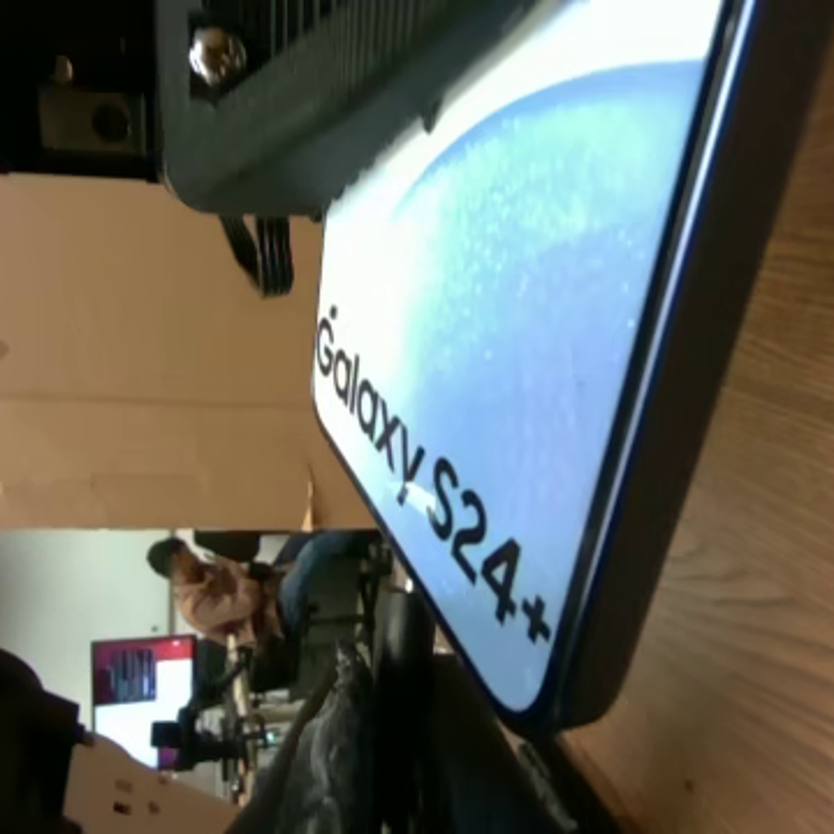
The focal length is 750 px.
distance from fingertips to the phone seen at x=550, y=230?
around 6.3 centimeters
